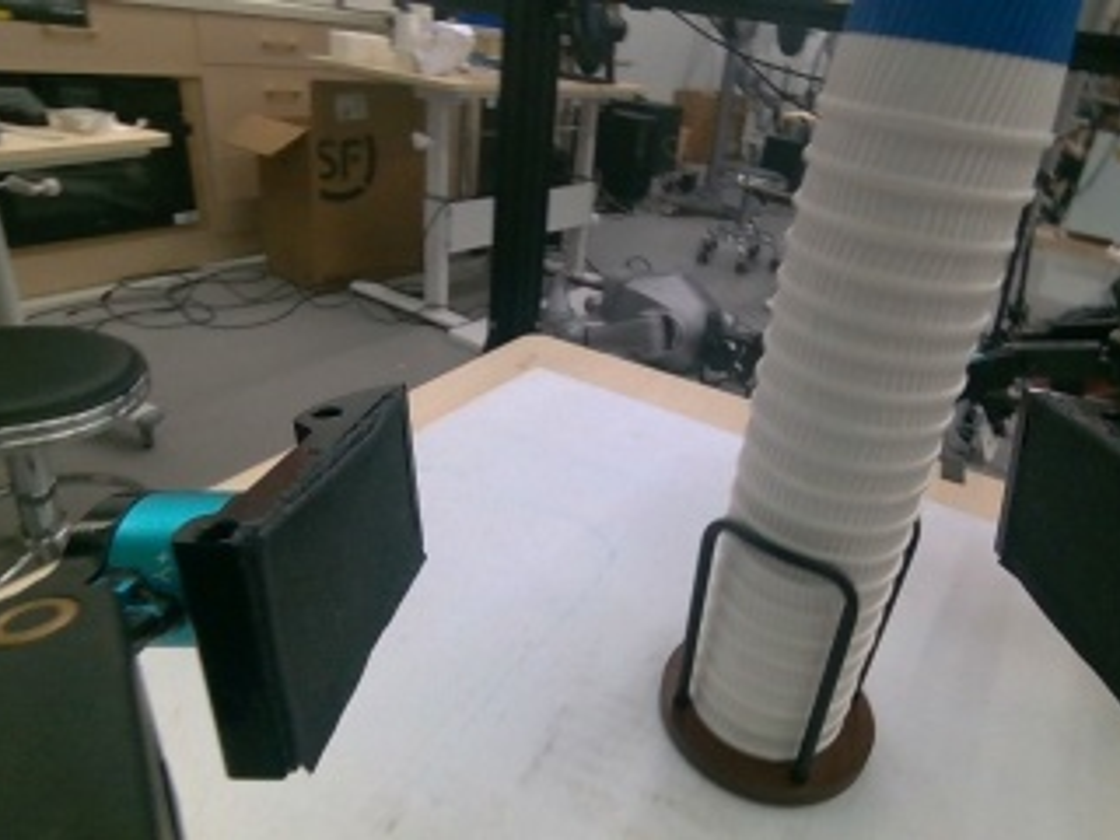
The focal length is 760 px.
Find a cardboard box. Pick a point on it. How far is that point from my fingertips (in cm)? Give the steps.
Where the fingertips would meet: at (705, 469), depth ~ 11.4 cm
Cardboard box: at (337, 162), depth ~ 236.4 cm
Ahead = object depth - fingertip depth = 236.4 - 11.4 = 225.0 cm
Right of the fingertips ~ -95.6 cm
Down from the fingertips ~ -80.8 cm
Total distance = sqrt(ahead**2 + right**2 + down**2) = sqrt(225.0**2 + (-95.6)**2 + (-80.8)**2) = 257.5 cm
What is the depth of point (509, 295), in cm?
152.1
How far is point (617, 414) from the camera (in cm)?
66.3
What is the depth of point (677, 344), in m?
2.095
